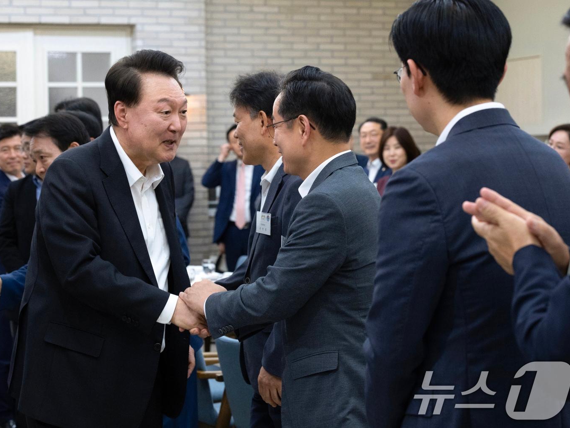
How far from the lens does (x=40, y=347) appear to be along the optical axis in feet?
6.53

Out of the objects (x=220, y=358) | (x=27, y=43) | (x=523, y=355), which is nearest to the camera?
(x=523, y=355)

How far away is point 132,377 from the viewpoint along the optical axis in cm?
205

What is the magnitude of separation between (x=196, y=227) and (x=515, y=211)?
25.4 ft

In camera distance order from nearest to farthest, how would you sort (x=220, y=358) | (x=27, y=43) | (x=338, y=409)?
(x=338, y=409), (x=220, y=358), (x=27, y=43)

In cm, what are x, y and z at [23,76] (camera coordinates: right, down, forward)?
(-318, -168, 824)

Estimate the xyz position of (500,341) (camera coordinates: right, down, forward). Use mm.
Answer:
(404, 239, 1269)

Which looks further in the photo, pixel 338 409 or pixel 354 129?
pixel 354 129

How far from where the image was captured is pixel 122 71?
7.19ft

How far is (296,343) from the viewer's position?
6.42 ft

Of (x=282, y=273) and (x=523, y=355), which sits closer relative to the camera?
(x=523, y=355)

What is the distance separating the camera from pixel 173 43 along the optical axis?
8.41m

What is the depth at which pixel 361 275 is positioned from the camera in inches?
75.2

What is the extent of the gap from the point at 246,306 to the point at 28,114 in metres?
7.12

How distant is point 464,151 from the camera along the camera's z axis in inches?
51.5

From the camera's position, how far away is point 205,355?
156 inches

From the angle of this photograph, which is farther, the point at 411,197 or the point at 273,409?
the point at 273,409

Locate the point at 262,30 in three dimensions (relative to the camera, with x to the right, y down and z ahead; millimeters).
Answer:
(-306, -2459, 9102)

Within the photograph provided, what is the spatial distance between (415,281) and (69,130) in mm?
2262

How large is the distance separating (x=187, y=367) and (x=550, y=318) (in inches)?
57.3

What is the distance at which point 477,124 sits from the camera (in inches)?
53.1

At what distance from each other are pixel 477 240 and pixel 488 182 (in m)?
0.11

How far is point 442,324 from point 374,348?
5.7 inches
